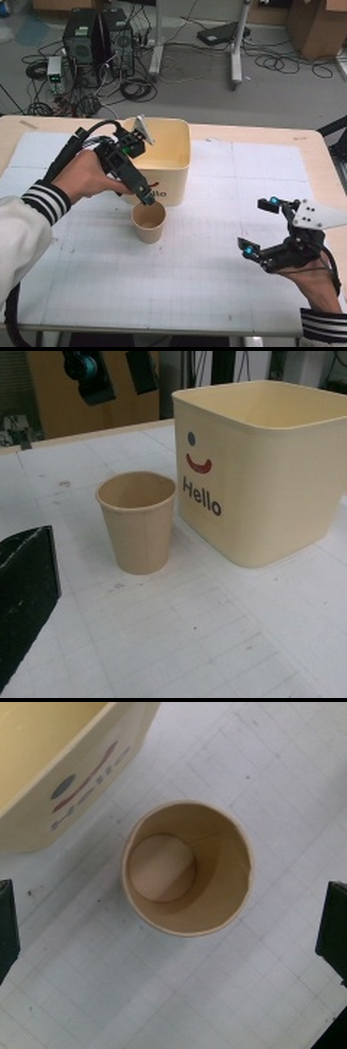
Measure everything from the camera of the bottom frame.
Query: Is the spot at pixel <264, 879> or is the spot at pixel <214, 831> the farther one from the camera? Answer in a sentence.
Result: It's the spot at pixel <264, 879>.
Query: How far is the paper cup near <187, 869> from the spot at pixel <264, 879>? Tell me briefly.
Result: approx 6.6 centimeters
Query: Is it the spot at pixel <207, 921> or the paper cup near <187, 869> that's farther from the camera? Answer in a sentence.
Result: The paper cup near <187, 869>, it's more distant.
Query: camera to the spot at pixel <113, 736> distance pls
Tell me briefly.
Result: Roughly 13.2 centimeters from the viewpoint.
Query: Report the depth value at the spot at pixel <214, 1006>. Tell me briefly.
Result: About 26.1 centimeters.
